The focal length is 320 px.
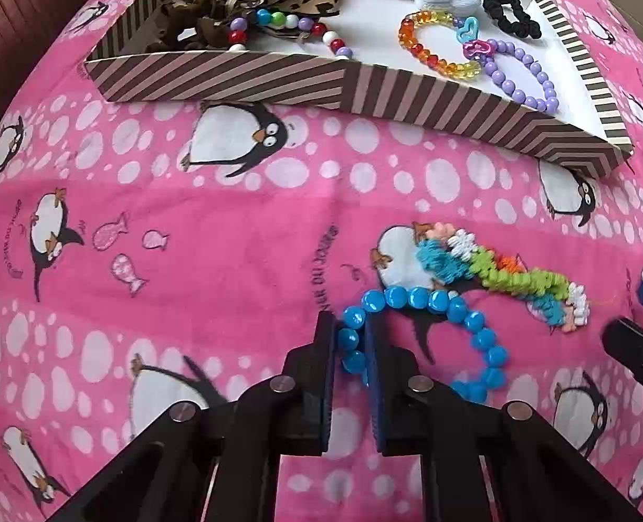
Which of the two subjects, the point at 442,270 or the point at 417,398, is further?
the point at 442,270

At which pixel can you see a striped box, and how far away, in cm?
(299, 82), 13.3 cm

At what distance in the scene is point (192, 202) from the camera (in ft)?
0.451

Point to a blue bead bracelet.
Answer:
(478, 323)

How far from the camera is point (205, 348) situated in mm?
120

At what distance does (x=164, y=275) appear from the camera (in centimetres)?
12.8

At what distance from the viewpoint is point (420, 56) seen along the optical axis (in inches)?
6.47

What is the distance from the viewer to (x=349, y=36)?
17.0 centimetres

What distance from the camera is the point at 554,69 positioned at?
0.183 m

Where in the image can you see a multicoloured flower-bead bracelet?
[509, 271]

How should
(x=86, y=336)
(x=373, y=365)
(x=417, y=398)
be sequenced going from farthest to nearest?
(x=86, y=336), (x=373, y=365), (x=417, y=398)

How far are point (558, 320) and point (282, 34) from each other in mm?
226

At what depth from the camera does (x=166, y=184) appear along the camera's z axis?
0.140m

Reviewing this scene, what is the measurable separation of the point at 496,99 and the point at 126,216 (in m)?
0.182

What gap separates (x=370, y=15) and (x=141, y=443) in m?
0.259

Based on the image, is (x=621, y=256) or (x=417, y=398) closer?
(x=417, y=398)

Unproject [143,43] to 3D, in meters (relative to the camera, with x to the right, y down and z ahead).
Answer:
(-0.124, -0.142, 0.156)

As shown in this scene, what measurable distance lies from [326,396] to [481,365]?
0.259 ft

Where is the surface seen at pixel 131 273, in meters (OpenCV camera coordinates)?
(-0.085, 0.006, 0.127)

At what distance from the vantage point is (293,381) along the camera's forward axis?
83 mm
